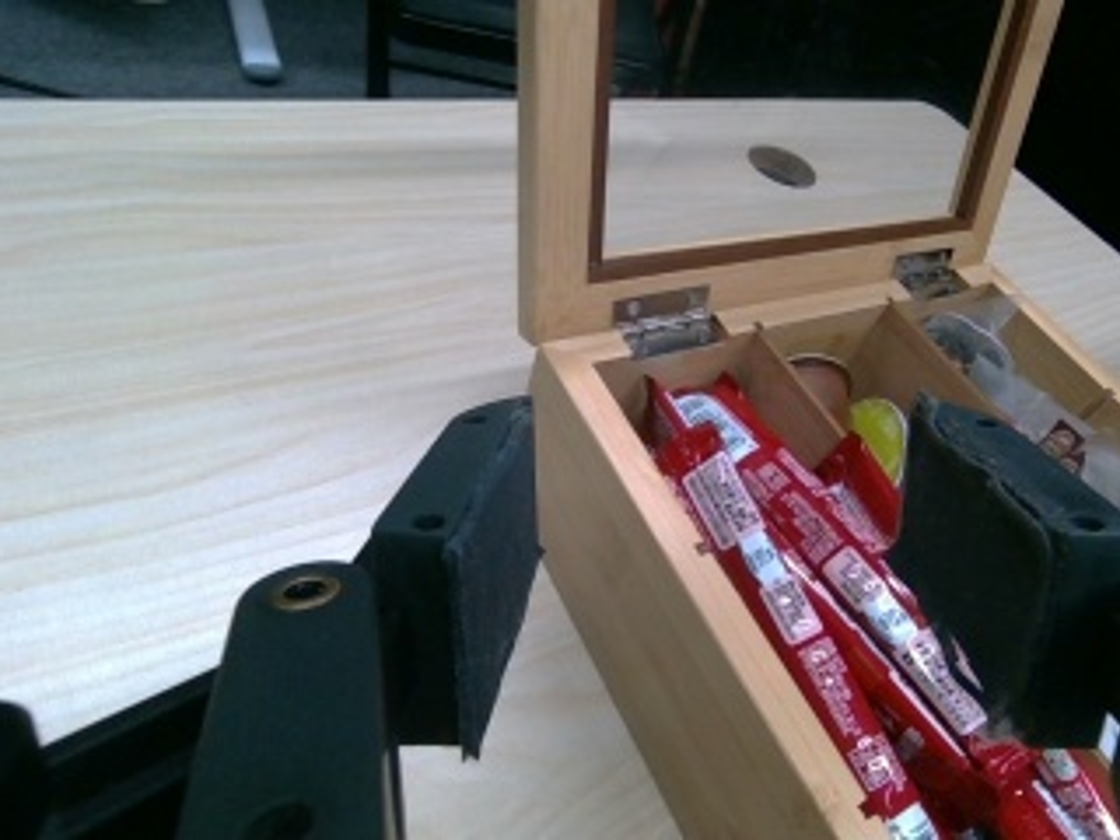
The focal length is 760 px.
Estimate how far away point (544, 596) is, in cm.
25.7
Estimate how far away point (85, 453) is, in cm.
24.3
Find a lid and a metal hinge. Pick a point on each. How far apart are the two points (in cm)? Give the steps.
Lid: pixel (764, 201), depth ≈ 26.8 cm
Metal hinge: pixel (666, 323), depth ≈ 25.3 cm
Gap across the image ≈ 5.7 cm
Depth gap = 26.8 - 25.3 = 1.5 cm
Total distance = √(gap across the image² + depth gap²) = √(5.7² + 1.5²) = 5.9 cm
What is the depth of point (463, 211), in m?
0.38
